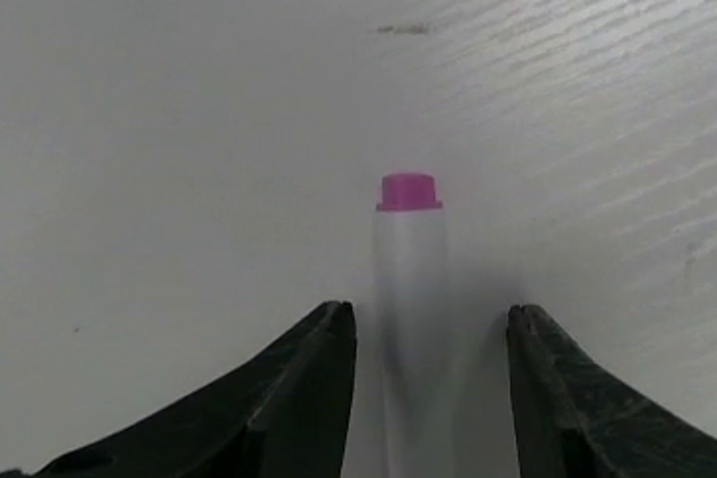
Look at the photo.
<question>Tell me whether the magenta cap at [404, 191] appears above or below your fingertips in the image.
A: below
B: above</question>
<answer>B: above</answer>
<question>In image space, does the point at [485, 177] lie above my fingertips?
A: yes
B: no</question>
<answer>A: yes</answer>
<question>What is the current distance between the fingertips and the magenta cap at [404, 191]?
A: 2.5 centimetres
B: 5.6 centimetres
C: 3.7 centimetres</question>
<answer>A: 2.5 centimetres</answer>
